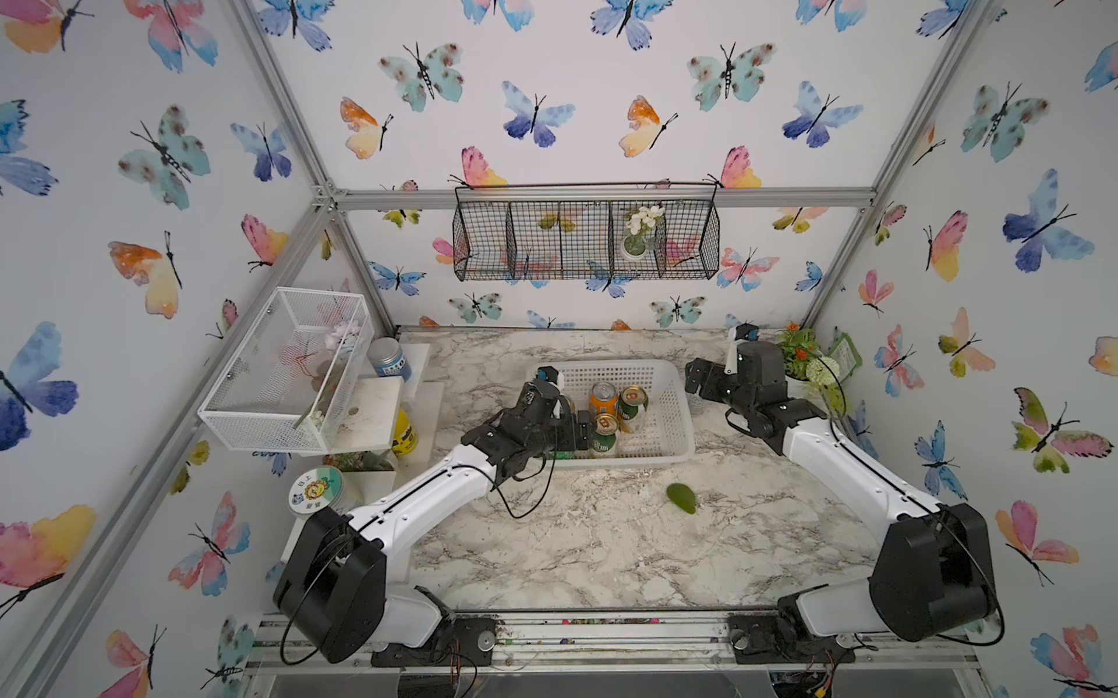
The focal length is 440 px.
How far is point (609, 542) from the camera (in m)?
0.86
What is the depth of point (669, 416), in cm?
99.4
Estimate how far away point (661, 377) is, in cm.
101.7
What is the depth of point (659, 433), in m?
1.02
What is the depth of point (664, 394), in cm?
103.1
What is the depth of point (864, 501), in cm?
48.9
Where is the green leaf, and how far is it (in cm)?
(684, 498), 91.1 cm
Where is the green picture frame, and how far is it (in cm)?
(845, 351), 110.4 cm
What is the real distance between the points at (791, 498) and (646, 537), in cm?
32.3
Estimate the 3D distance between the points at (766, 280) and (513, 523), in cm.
86.0
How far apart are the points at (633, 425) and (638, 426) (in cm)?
1.4
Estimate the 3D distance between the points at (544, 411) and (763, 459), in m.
0.59
